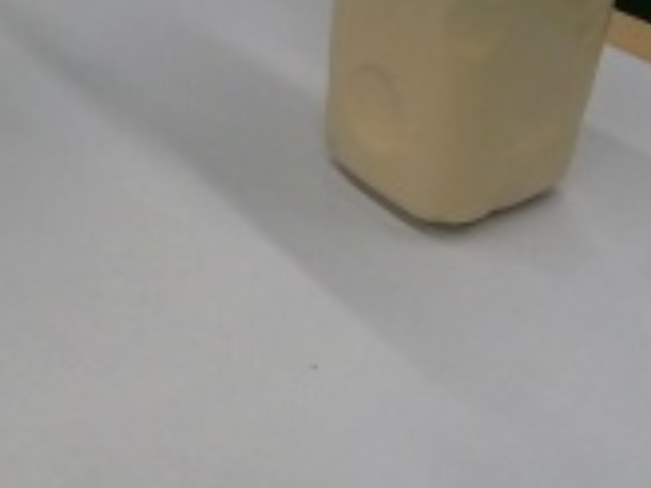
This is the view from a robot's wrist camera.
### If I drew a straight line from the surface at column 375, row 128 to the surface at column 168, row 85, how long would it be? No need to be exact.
134 mm

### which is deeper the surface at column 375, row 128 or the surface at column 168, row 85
the surface at column 168, row 85

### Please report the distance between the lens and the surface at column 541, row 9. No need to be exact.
283 mm

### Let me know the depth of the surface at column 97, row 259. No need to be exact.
303 mm

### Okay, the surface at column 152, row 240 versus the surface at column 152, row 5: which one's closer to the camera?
the surface at column 152, row 240

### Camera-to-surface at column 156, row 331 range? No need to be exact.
276 mm

